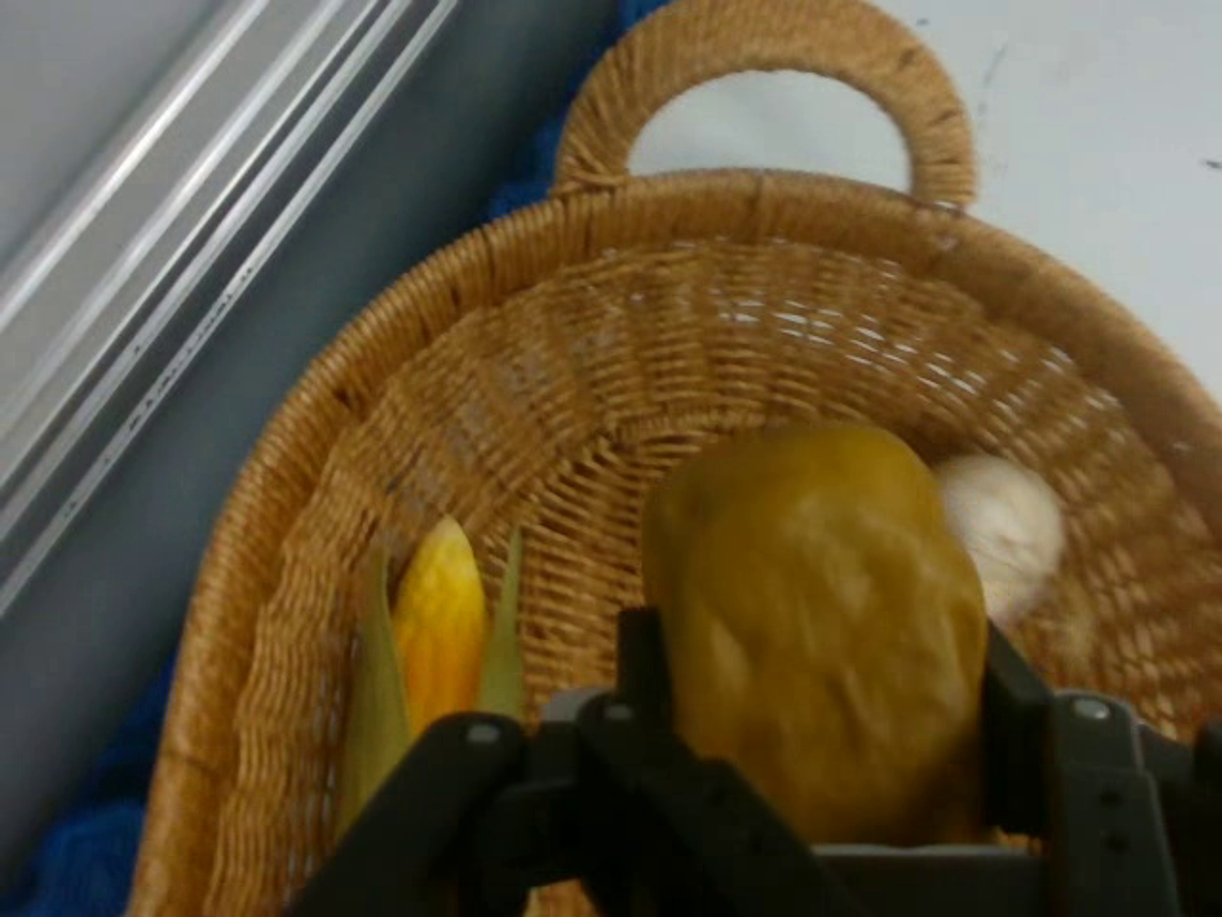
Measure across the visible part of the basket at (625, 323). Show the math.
Actual size: about 23.7 cm
Edges: (225, 504), (1142, 328)
Size in pixels = sqrt((1142 - 225)^2 + (504 - 328)^2) = 934 px
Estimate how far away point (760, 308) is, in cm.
34.6
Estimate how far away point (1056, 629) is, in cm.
31.7
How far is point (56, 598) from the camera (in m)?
0.37
